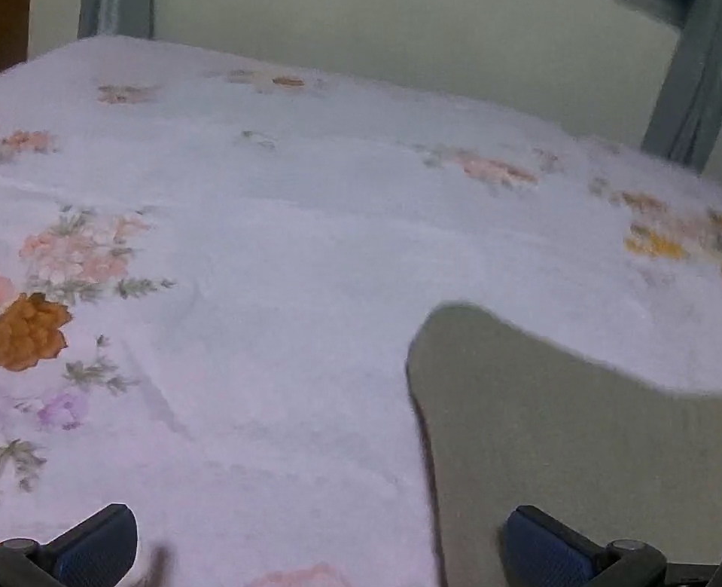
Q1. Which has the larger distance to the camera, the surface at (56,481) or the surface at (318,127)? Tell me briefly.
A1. Looks like the surface at (318,127).

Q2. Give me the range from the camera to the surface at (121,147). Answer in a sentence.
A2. The camera is 485 millimetres from the surface at (121,147).

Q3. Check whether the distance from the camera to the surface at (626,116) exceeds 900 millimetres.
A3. Yep

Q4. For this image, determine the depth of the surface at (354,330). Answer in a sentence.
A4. The depth is 287 millimetres.

